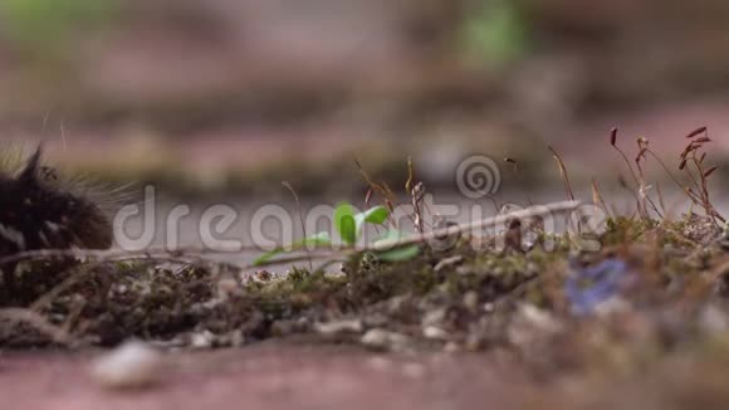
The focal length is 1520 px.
Question: What is the depth value of the small blue flower?
(A) 0.25 m
(B) 0.17 m
Answer: (B)

Question: how long the green leaf at pixel 295,247 is?
Answer: 0.01 m

